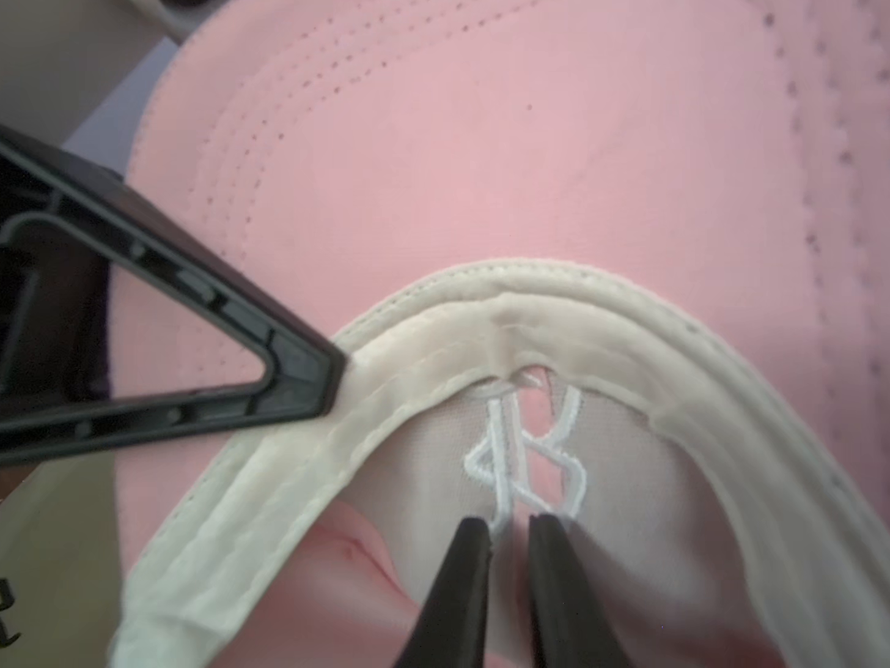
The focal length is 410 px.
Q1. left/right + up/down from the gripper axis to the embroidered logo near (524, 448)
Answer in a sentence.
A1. To line the gripper up with the embroidered logo near (524, 448) in its own frame, it should move 0.7cm right and 2.1cm up.

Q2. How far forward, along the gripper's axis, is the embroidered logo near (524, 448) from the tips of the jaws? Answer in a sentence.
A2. The gripper's remaining advance to be level with the embroidered logo near (524, 448) is 0.5cm.

